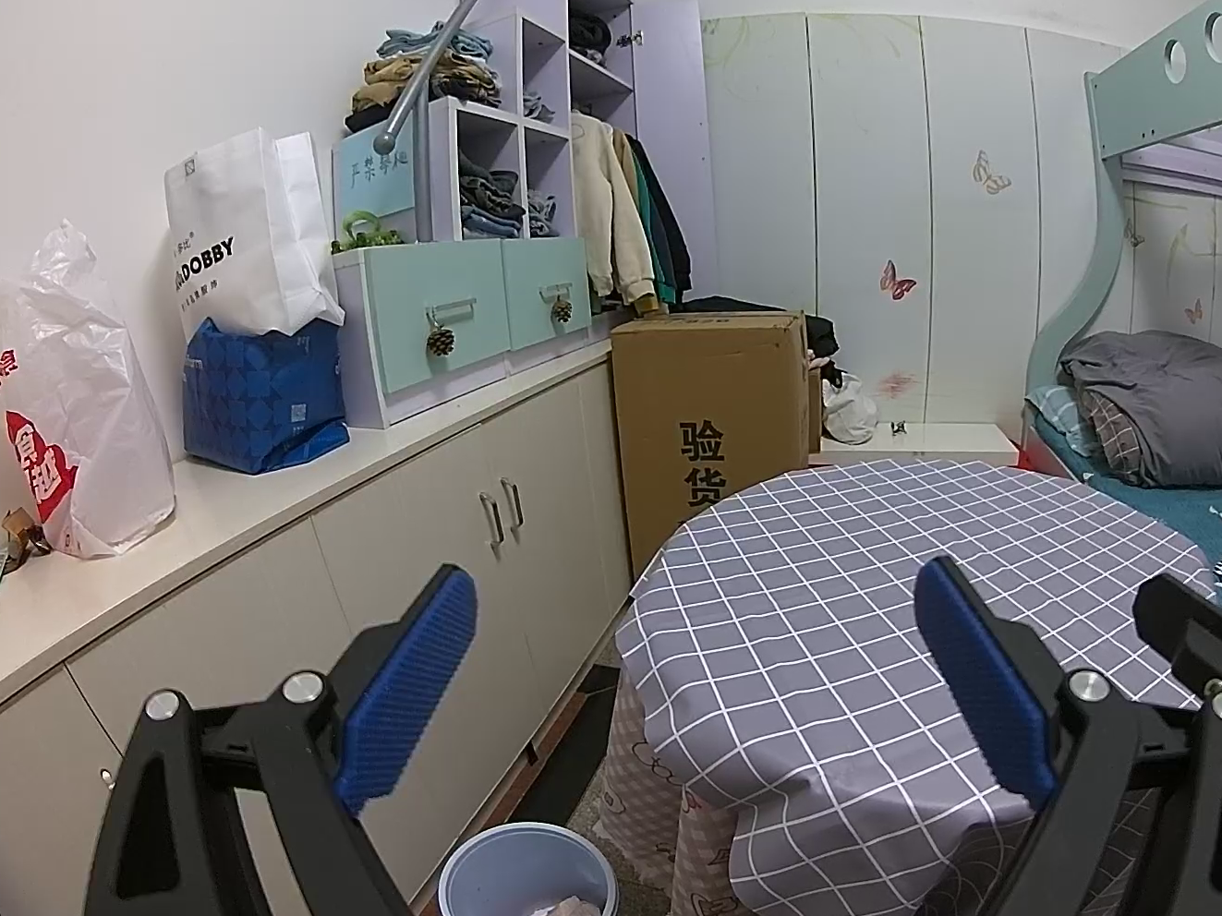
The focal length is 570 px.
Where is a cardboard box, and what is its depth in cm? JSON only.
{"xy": [711, 391], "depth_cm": 133.4}
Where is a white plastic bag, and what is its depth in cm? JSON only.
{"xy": [254, 270], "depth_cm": 60.7}
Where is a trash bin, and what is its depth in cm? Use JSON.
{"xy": [511, 870], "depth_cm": 63.2}
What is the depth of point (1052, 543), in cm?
50.1
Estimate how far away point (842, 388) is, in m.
1.792
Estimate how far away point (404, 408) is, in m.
0.876
